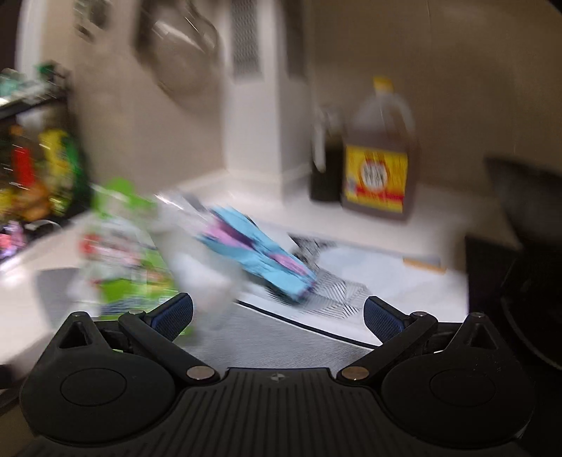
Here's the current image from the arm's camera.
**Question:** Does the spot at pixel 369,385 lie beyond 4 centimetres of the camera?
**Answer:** Yes.

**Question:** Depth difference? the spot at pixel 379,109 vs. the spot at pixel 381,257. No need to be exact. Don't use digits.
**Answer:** Nine centimetres.

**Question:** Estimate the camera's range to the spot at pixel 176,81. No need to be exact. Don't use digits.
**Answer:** Forty centimetres.

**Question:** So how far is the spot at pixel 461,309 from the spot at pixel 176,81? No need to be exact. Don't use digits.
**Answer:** Fifty-five centimetres.

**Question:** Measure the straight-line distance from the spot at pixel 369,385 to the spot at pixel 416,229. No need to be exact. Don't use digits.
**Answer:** Forty-three centimetres.

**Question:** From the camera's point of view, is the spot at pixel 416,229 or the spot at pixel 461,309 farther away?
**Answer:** The spot at pixel 416,229.

